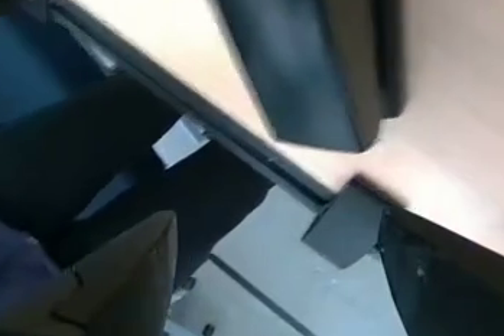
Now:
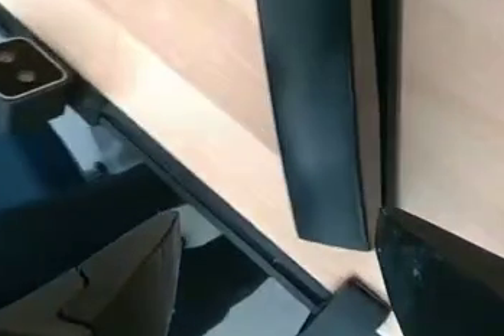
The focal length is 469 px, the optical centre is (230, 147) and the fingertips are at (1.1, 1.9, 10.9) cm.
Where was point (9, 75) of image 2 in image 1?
out of view
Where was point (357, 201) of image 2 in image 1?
[342, 100]
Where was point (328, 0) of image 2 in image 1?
out of view
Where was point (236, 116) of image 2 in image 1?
out of view
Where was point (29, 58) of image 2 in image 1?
out of view
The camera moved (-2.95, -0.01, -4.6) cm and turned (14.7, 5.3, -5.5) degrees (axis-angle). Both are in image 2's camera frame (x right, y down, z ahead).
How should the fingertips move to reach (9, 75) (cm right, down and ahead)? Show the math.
Match in image 1: out of view, so can't triangulate
Depth ≈ 25.3 cm
Right of the camera = (x − centre x) × depth / focal length = (9 − 230) × 25.3 / 469 = -11.9 cm
Down from the camera = (y − centre y) × depth / focal length = (75 − 147) × 25.3 / 469 = -3.9 cm
From the fingertips = (right, down, depth) − fingertips = (-11.9, -3.9, 25.3) − (1.1, 1.9, 10.9) = (-13.0, -5.8, 14.4) cm
Is that point where the fingertips would close? no
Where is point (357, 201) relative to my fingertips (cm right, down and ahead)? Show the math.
Match in image 1: (342, 100)
Lens distortion: small
Without the rotation = (342, 100) rotated by (-14.7, -5.3, 5.5) degrees = (296, 230)
Shift in x = 296 − 357 = -61 px
Pixels from centre = 296 − 230 = 66 px
Depth = (focal length × move right − pixels from centre × move ahead) / shift = (469 × (-2.95) − 66 × (-4.6)) / (-61) = (-1383.55 − (-303.6)) / (-61) = -1079.95 / (-61) = 17.7 cm
Right of the camera = (x − centre x) × depth / focal length = (357 − 230) × 17.7 / 469 = 4.8 cm
Down from the camera = (y − centre y) × depth / focal length = (201 − 147) × 17.7 / 469 = 2.0 cm
From the fingertips = (right, down, depth) − fingertips = (4.8, 2.0, 17.7) − (1.1, 1.9, 10.9) = (3.7, 0.1, 6.8) cm
Is that point where the fingertips would close? no
